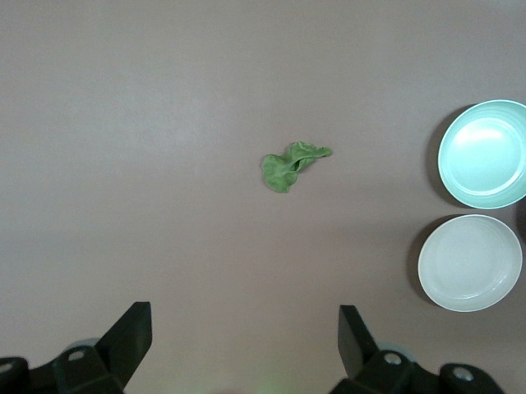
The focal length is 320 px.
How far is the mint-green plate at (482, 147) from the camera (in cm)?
58.8
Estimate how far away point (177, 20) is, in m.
0.577
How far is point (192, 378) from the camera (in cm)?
69.6
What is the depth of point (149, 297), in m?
0.667
